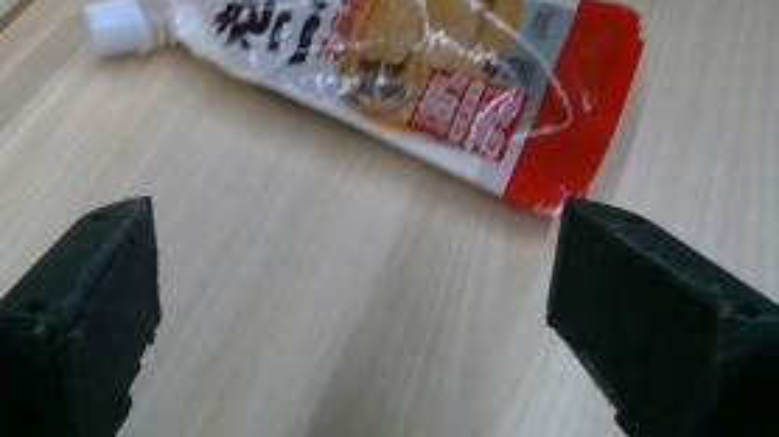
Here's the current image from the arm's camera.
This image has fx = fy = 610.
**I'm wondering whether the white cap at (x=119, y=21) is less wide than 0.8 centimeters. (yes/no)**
No

